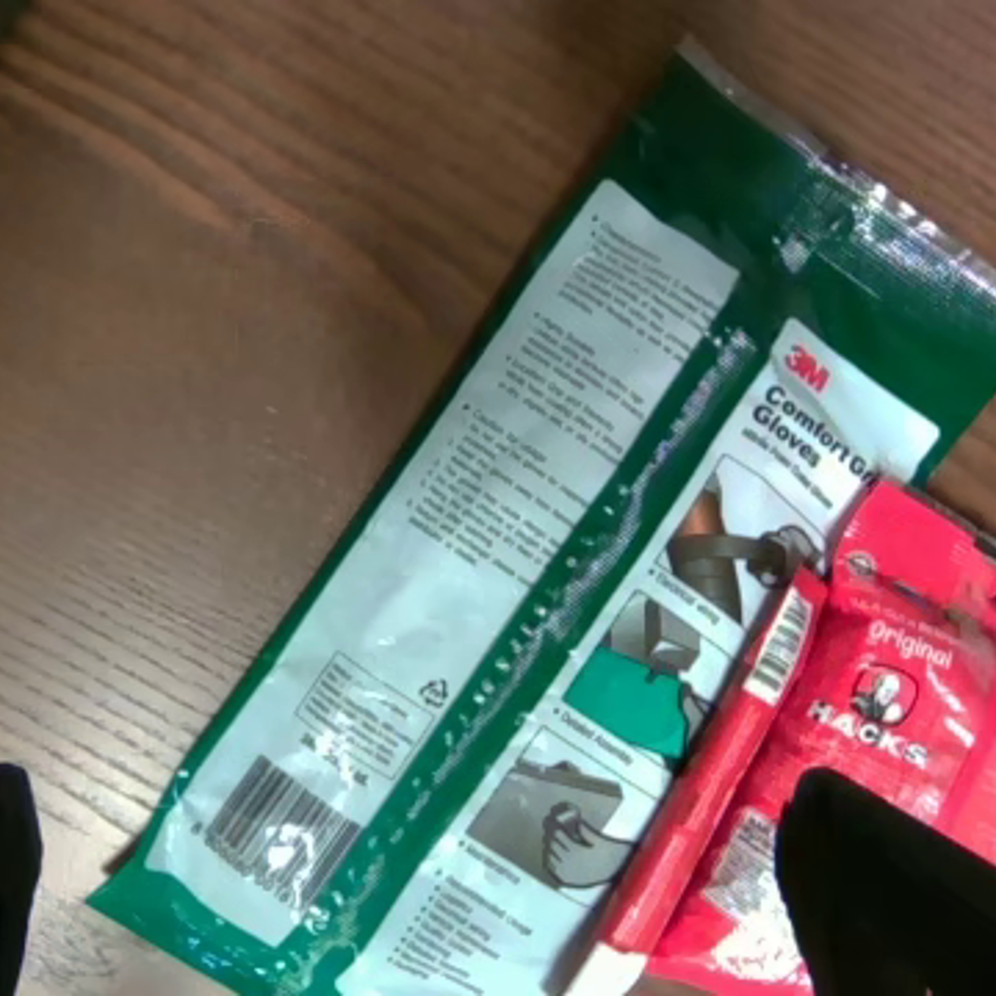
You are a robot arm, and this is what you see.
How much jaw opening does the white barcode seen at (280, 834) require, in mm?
37
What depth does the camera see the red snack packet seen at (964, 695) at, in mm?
248
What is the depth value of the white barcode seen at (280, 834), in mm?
259
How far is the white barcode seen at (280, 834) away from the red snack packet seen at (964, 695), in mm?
196
